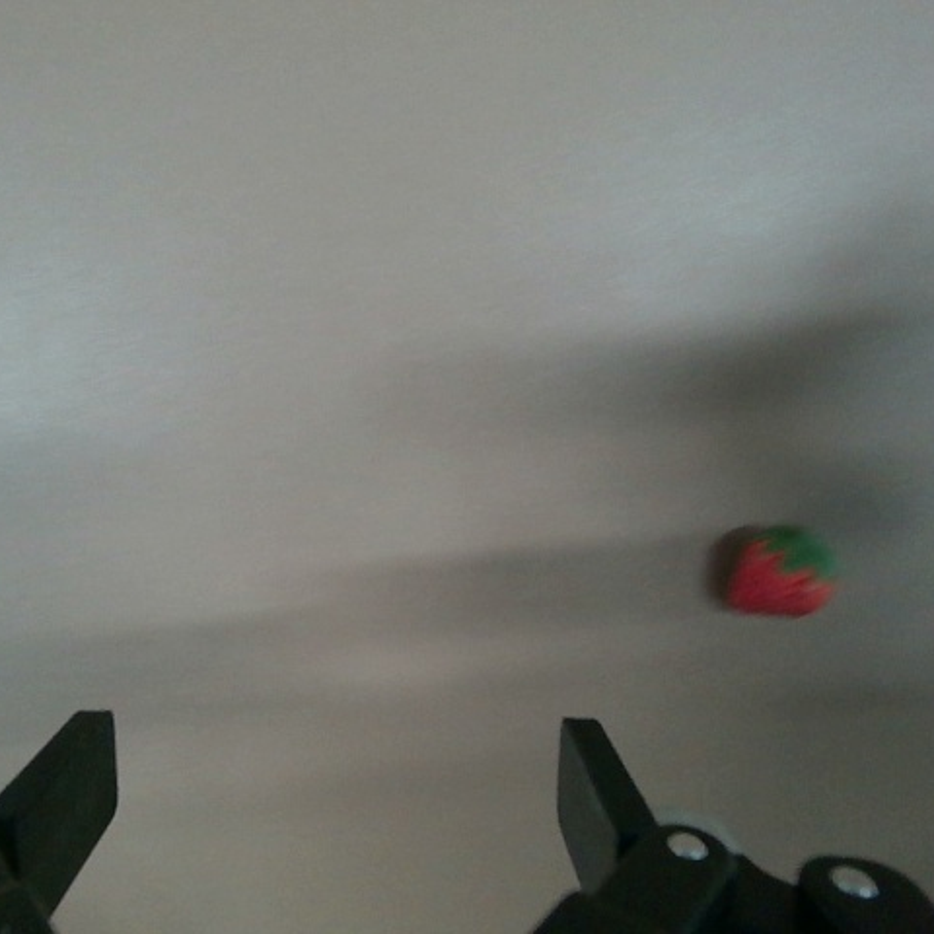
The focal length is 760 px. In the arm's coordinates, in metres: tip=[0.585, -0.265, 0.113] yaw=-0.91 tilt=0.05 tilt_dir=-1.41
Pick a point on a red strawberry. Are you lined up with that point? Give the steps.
Red strawberry: at (783, 574)
Spot straight below the gripper: (345, 607)
Error right in the image ≈ 0.155 m
Error up in the image ≈ 0.014 m
Image right, in the arm's axes = (cos(yaw), sin(yaw)) = (cos(-0.91), sin(-0.91)) = (0.614, -0.790)
Image up, in the arm's axes = (-sin(yaw), cos(yaw)) = (0.790, 0.614)
Move = error right * image right + error up * image up = 0.155 * (0.614, -0.790) + 0.014 * (0.790, 0.614) = (0.106, -0.114) m
Goal = tip + move = (0.585, -0.265) + (0.106, -0.114) = (0.691, -0.379) m
Distance to move = sqrt(0.106^2 + (-0.114)^2) = 0.156 m
Lined up (within 0.02 m)? 0.156 >= 0.02, so no
